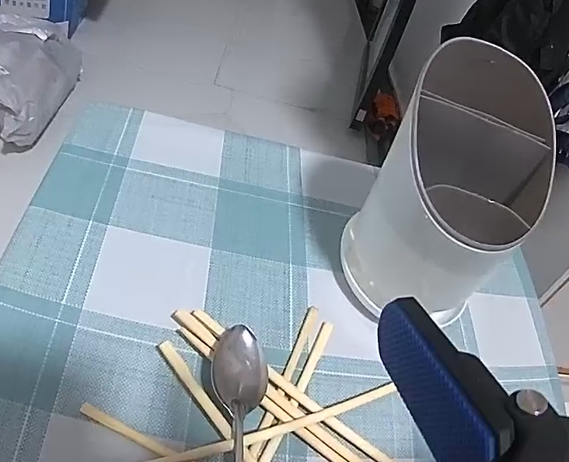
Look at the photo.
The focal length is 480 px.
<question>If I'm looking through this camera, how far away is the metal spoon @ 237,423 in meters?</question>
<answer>0.248 meters</answer>
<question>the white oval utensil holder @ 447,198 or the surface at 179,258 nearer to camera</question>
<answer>The white oval utensil holder @ 447,198</answer>
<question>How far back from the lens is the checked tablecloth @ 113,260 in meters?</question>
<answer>0.301 meters</answer>
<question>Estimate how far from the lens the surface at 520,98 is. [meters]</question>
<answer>0.297 meters</answer>
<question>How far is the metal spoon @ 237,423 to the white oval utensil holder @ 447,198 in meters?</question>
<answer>0.174 meters</answer>
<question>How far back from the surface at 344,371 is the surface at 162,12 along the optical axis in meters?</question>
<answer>1.177 meters</answer>
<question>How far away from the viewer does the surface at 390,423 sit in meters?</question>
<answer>0.292 meters</answer>
